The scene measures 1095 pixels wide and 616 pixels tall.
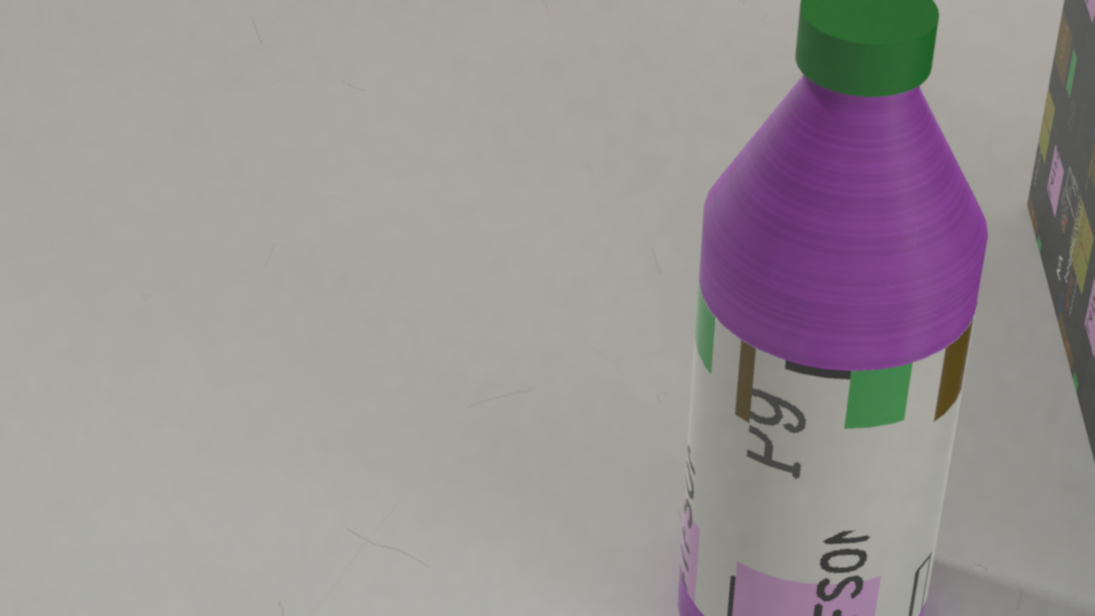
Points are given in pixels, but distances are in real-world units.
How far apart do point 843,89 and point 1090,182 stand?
0.202 meters

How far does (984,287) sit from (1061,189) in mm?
41

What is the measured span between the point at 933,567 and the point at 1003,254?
0.504 ft

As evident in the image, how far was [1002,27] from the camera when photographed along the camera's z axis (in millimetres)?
807

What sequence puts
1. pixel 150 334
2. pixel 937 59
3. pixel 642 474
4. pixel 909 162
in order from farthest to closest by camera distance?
pixel 937 59 > pixel 150 334 > pixel 642 474 > pixel 909 162

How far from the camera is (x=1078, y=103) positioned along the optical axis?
0.638 meters

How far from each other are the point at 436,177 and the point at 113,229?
0.368ft

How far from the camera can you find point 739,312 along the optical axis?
472mm

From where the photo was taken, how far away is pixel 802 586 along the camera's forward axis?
0.510 m

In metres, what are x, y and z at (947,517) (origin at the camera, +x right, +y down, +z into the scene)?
(0.114, 0.060, 0.589)

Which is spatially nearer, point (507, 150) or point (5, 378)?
point (5, 378)

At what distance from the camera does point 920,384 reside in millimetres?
476

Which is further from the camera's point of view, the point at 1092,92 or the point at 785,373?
the point at 1092,92

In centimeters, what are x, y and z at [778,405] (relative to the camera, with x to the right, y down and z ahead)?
(5.3, 2.2, 47.9)

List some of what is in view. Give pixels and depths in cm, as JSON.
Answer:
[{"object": "bottle", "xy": [831, 334], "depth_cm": 46.1}]

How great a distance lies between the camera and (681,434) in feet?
2.021

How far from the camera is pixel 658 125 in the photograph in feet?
2.460

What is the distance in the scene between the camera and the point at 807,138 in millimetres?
455
